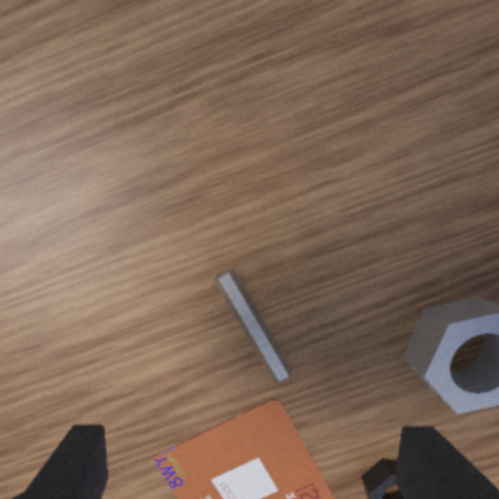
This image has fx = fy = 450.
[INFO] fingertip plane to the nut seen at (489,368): 60 mm
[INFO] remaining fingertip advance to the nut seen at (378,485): 58 mm
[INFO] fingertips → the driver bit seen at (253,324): 60 mm
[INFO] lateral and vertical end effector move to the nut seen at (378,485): Right 53 mm / down 52 mm
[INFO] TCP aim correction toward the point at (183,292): Left 19 mm / up 18 mm
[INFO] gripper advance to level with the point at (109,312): 65 mm
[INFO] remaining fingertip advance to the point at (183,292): 66 mm
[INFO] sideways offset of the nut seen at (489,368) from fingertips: Right 86 mm
